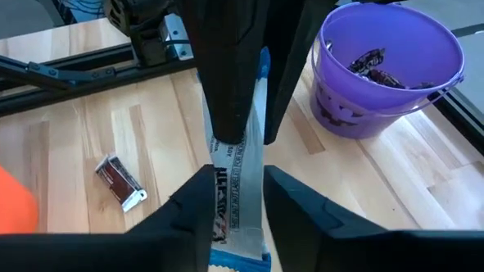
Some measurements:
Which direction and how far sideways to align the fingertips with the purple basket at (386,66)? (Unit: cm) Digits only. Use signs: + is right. +21.5
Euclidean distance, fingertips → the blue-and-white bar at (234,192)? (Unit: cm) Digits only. 1.3
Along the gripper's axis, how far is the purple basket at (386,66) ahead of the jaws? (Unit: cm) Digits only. 27.5
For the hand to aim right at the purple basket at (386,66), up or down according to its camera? up
